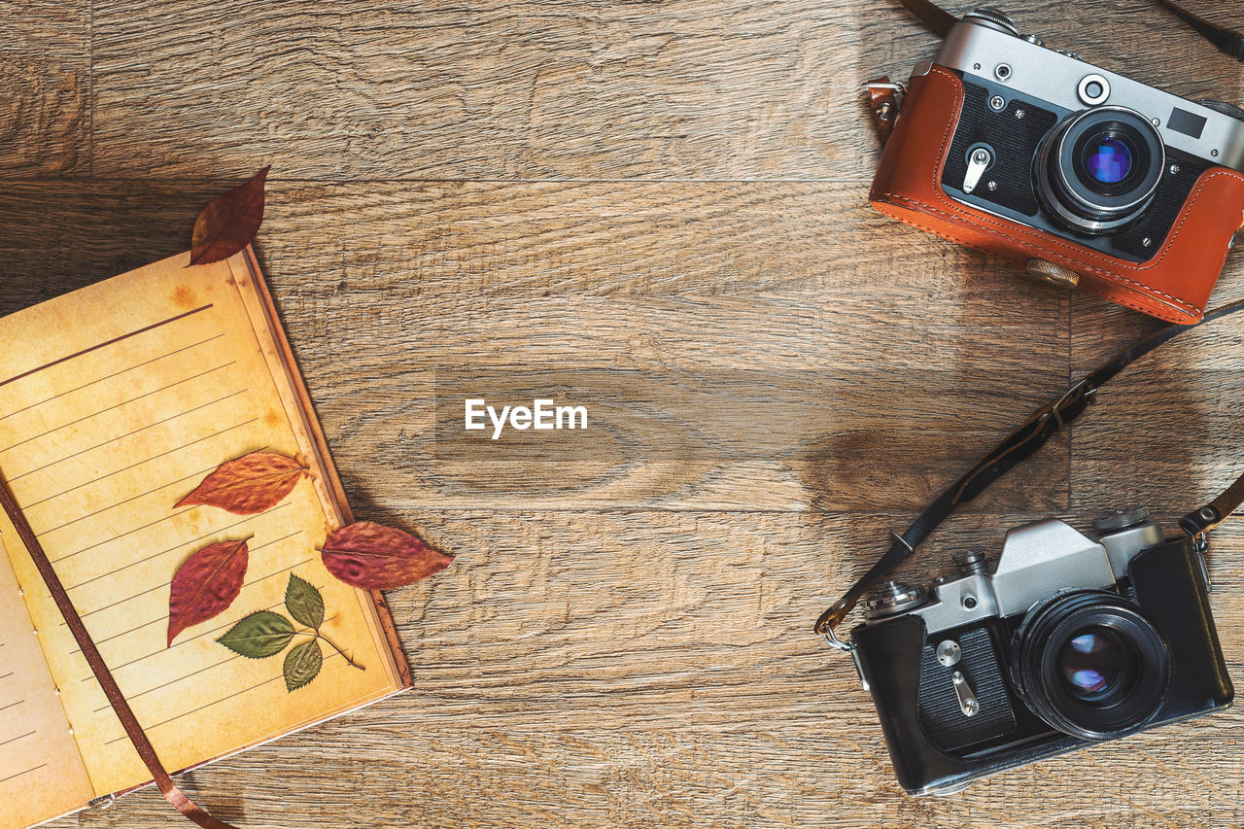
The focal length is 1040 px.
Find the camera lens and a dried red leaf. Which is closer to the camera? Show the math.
Camera lens: at (1091, 665), depth ≈ 39.0 cm
Dried red leaf: at (380, 557), depth ≈ 43.1 cm
Compare the depths: 39.0 < 43.1
Closer to the camera: camera lens
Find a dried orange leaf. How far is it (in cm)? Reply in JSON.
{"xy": [248, 483], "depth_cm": 42.3}
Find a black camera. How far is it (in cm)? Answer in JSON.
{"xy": [1043, 651], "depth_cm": 38.1}
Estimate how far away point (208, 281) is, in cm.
42.1
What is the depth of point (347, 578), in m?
0.427
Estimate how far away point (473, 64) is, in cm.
43.8
